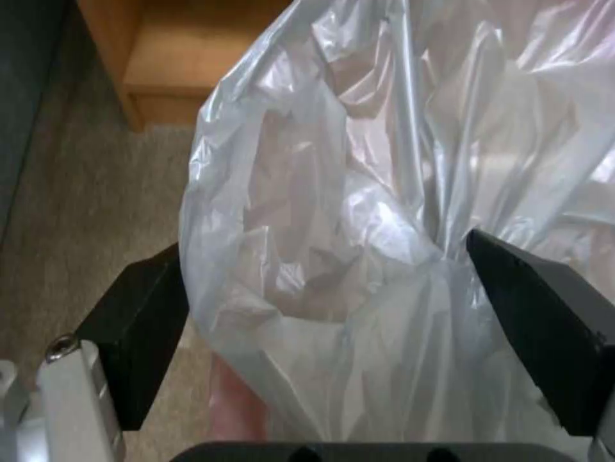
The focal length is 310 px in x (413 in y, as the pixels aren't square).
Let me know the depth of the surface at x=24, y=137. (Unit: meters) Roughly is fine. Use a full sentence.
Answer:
The z-distance from the camera to the surface at x=24, y=137 is 0.43 m.
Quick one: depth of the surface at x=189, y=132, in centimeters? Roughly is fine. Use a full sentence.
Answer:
From where the picture was taken, the surface at x=189, y=132 is about 47 cm away.
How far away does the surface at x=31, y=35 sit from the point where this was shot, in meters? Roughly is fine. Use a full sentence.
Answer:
Seen from the camera, the surface at x=31, y=35 lies at a depth of 0.44 m.
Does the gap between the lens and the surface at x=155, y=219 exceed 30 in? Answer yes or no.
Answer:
no
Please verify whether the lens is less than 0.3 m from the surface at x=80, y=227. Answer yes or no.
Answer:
no
